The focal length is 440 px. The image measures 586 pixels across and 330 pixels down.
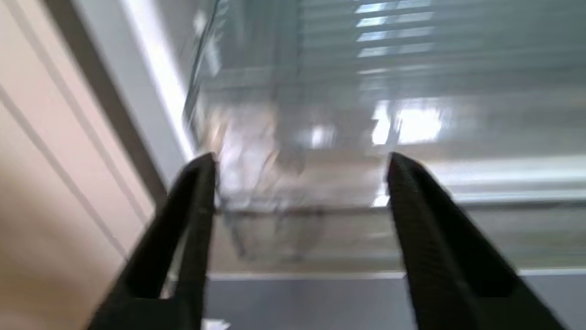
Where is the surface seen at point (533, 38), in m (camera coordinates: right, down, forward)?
(0.187, -0.099, 0.359)

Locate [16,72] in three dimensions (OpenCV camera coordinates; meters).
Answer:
(-0.187, -0.062, 0.284)

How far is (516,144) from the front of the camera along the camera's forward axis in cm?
34.9

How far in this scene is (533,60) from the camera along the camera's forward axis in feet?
1.17

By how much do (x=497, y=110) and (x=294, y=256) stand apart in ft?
0.65

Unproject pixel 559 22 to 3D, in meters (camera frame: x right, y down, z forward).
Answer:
(0.208, -0.112, 0.361)

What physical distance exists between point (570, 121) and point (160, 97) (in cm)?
30.6

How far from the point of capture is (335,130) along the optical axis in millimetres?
356

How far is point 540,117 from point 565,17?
0.08 metres

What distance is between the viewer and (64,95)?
30.4 cm

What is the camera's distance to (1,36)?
0.858ft

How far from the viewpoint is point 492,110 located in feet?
1.16

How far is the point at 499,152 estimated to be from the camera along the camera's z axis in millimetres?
349

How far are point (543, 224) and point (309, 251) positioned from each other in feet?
0.63

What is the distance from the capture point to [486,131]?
35.3cm

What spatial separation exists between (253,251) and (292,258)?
3.3 centimetres

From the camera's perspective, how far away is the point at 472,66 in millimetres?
355

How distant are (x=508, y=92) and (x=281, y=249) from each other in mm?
218
